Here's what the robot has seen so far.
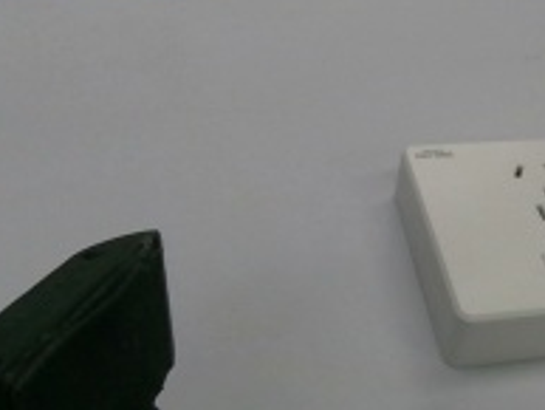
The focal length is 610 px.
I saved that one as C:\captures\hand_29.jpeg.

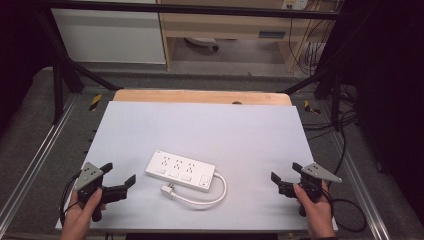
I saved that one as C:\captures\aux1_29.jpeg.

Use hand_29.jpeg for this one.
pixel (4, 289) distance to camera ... 0.218 meters.
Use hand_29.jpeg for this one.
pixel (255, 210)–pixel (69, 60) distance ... 0.150 meters.
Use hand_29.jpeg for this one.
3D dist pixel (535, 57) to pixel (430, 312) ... 0.205 meters.
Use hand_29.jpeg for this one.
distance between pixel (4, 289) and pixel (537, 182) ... 0.188 meters.
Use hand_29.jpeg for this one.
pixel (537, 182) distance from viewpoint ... 0.214 meters.
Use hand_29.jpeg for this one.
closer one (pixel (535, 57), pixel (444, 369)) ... Pixel (444, 369).
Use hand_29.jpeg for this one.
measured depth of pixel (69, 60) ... 0.331 meters.
